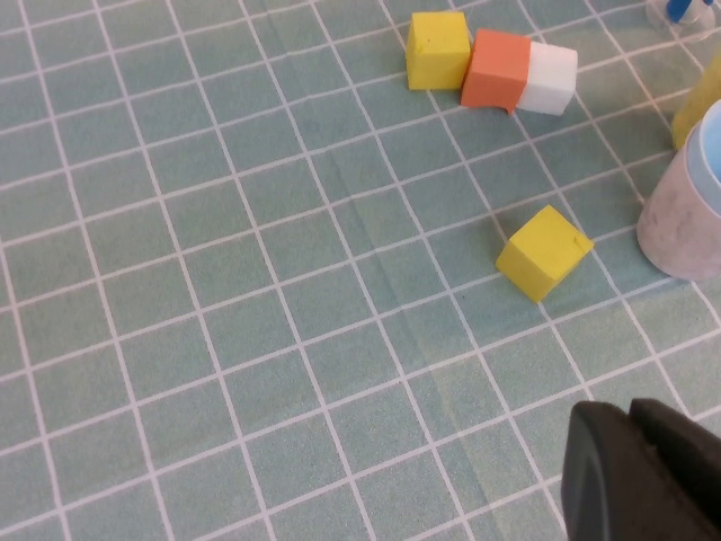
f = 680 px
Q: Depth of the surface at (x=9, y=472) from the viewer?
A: approx. 0.360 meters
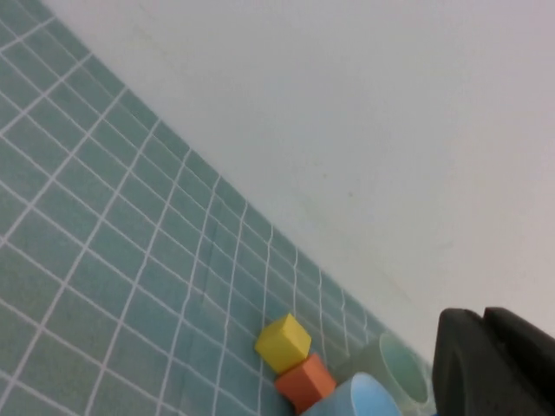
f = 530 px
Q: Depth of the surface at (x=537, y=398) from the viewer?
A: approx. 0.080 meters
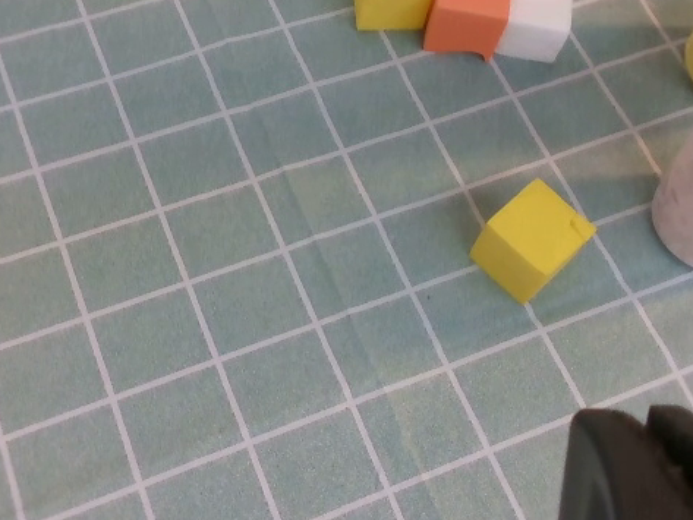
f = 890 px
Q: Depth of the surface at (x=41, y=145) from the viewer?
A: approx. 0.433 meters
